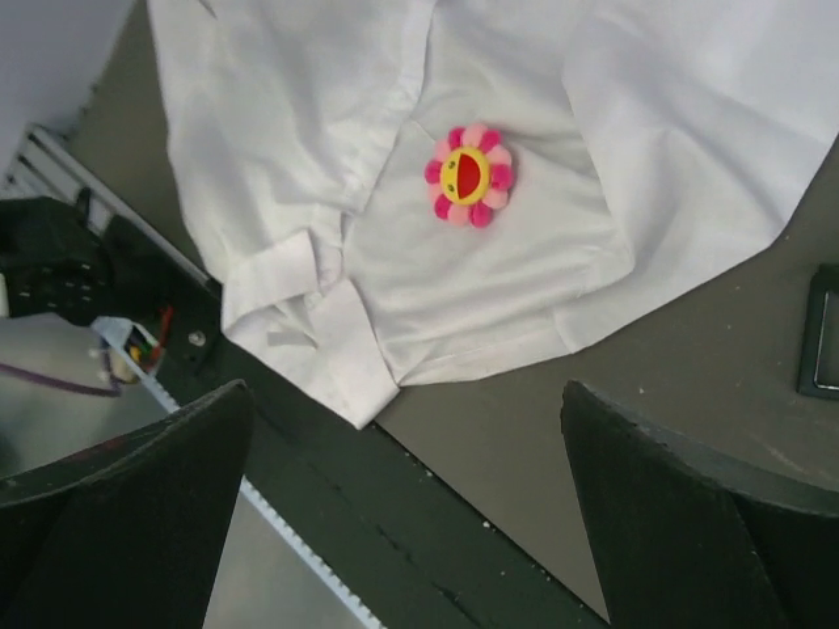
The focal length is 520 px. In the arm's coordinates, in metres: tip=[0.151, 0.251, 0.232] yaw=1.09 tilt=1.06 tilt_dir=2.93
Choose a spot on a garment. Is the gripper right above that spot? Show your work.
Garment: at (669, 127)
Going straight down, the gripper lands at: (547, 386)
Offset right in the image: about 0.081 m
Offset up in the image: about 0.145 m
Image right, in the arm's axes = (cos(yaw), sin(yaw)) = (cos(1.09), sin(1.09)) = (0.462, 0.887)
Image up, in the arm's axes = (-sin(yaw), cos(yaw)) = (-0.887, 0.462)
Move = offset right * image right + offset up * image up = 0.081 * (0.462, 0.887) + 0.145 * (-0.887, 0.462) = (-0.091, 0.139) m
New position = tip + move = (0.151, 0.251) + (-0.091, 0.139) = (0.060, 0.390) m
Distance to move = sqrt((-0.091)^2 + 0.139^2) = 0.166 m
Lined up (within 0.02 m)? 0.166 >= 0.02, so no
